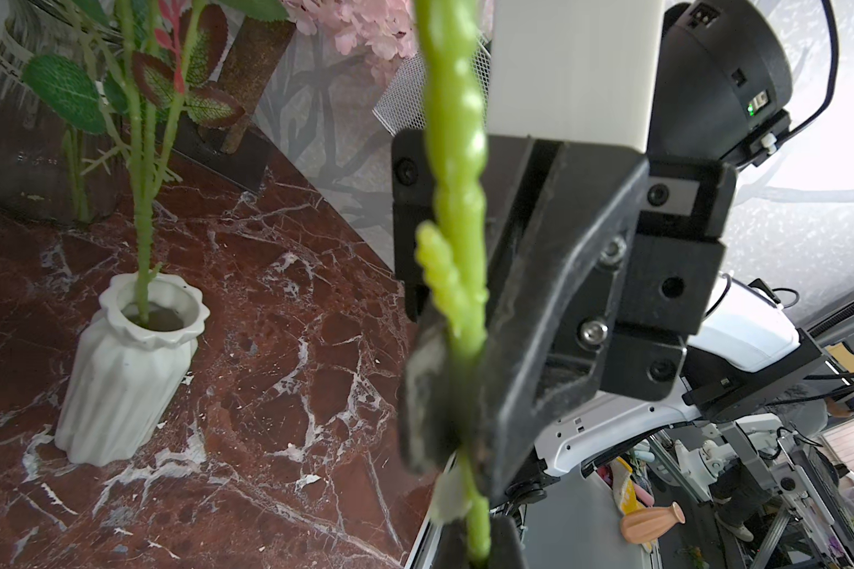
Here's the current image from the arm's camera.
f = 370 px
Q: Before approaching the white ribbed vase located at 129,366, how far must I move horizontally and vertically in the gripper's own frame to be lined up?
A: Left by 21.8 cm and down by 3.6 cm
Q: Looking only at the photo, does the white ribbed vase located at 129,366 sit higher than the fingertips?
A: Yes
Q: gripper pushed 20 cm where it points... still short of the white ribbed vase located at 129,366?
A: No
